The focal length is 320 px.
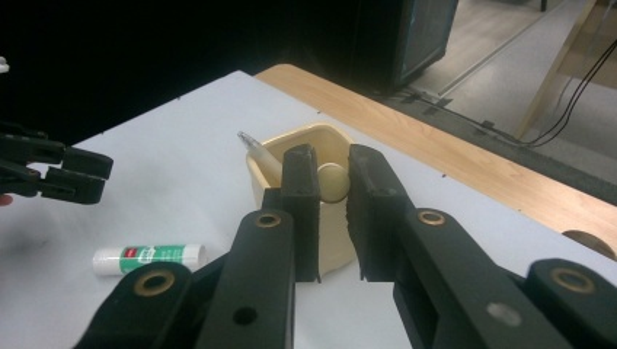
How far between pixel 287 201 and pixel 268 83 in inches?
20.81

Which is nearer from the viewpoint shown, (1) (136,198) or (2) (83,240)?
(2) (83,240)

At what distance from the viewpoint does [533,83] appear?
177.1 centimetres

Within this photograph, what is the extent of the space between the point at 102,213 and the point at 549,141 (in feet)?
5.573

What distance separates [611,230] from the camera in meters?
0.331

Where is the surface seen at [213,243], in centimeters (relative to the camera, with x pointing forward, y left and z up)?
(31.8, 9.5, -7.0)

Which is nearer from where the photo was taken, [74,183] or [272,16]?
[74,183]

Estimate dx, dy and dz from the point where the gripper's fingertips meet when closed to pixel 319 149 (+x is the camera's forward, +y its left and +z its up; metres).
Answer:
(0.170, -0.001, 0.029)

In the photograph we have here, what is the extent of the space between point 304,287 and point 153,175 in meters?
0.241

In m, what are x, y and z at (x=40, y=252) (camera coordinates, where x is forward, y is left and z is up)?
(0.318, 0.271, -0.079)

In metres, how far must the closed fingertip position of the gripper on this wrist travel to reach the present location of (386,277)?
0.037

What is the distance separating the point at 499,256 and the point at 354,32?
1.399 m

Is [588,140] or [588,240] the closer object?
[588,240]

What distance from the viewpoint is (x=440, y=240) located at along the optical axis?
6.6cm

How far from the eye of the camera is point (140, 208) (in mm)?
354

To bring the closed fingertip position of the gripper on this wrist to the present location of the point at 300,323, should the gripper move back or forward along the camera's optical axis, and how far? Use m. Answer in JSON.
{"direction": "forward", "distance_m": 0.147}

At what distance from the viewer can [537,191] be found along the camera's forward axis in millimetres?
374

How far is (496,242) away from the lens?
306 mm

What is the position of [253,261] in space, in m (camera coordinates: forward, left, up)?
(0.061, 0.010, -0.017)

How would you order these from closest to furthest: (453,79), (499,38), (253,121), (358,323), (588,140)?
(358,323) → (253,121) → (588,140) → (453,79) → (499,38)

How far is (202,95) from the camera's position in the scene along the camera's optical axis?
1.710ft

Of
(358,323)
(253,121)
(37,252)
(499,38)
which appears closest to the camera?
(358,323)

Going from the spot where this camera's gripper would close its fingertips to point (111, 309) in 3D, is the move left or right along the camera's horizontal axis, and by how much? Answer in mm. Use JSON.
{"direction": "left", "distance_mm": 41}

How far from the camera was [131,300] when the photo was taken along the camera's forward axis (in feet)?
0.177

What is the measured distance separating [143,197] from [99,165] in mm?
72

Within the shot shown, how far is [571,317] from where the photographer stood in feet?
0.170

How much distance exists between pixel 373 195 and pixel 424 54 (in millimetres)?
1864
